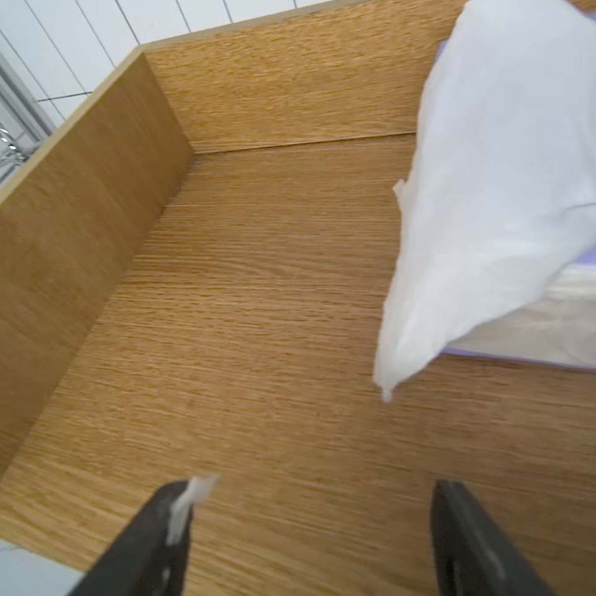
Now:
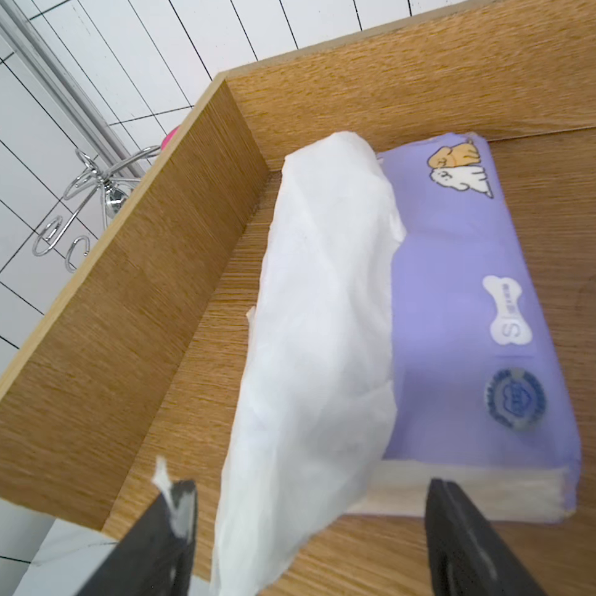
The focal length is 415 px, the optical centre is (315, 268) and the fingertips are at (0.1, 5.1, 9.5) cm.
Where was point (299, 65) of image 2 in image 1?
[220, 42]
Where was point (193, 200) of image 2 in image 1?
[101, 175]
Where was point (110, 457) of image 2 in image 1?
out of view
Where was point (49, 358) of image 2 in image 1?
out of view
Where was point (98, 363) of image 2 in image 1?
out of view
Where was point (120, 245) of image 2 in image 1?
[7, 216]
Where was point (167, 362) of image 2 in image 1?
[64, 345]
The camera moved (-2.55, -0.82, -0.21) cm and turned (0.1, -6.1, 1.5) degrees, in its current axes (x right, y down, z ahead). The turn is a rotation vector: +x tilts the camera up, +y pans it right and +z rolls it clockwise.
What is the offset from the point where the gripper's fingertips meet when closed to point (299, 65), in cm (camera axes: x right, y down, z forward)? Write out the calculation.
Same point in image 1: (220, 42)
Lens distortion: small
Without the rotation = (220, 42) rotated by (-0.1, 6.1, -1.5) degrees = (260, 49)
Shift in x = 260 - 299 = -39 px
Pixels from centre = 260 - 315 = -55 px
Depth = (focal length * move right - pixels from centre * move ahead) / shift = (415 * (-2.55) - (-55) * (-0.21)) / (-39) = (-1058.25 - 11.55) / (-39) = -1069.8 / (-39) = 27.4 cm
Right of the camera ≈ -1.0 cm
Down from the camera ≈ -12.5 cm
Offset = (right, down, depth) - fingertips = (-1.0, -12.5, 27.4) - (0.1, 5.1, 9.5) = (-1.1, -17.6, 17.9) cm
Between the fingers? no
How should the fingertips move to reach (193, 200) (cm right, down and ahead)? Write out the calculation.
Same point in image 1: (101, 175)
Lens distortion: small
Without the rotation = (101, 175) rotated by (-0.1, 6.1, -1.5) degrees = (152, 185)
Shift in x = 152 - 193 = -41 px
Pixels from centre = 152 - 315 = -163 px
Depth = (focal length * move right - pixels from centre * move ahead) / shift = (415 * (-2.55) - (-163) * (-0.21)) / (-41) = (-1058.25 - 34.23) / (-41) = -1092.48 / (-41) = 26.6 cm
Right of the camera ≈ -7.8 cm
Down from the camera ≈ -4.0 cm
Offset = (right, down, depth) - fingertips = (-7.8, -4.0, 26.6) - (0.1, 5.1, 9.5) = (-7.9, -9.1, 17.1) cm
Between the fingers? no
